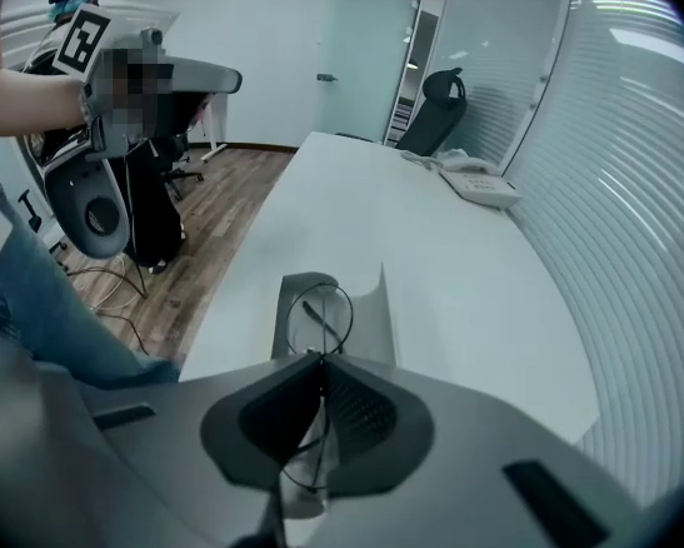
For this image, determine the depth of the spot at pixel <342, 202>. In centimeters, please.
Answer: 28.8 cm, roughly.
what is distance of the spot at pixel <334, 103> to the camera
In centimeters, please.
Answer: Around 182.1 cm.
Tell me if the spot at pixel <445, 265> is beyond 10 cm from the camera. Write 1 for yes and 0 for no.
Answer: 1
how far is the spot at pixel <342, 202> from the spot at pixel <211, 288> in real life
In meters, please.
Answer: It's about 1.042 m.
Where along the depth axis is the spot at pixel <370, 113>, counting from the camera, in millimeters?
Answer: Depth: 1908 mm.
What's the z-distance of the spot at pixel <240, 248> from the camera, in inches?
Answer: Approximately 7.6 in.
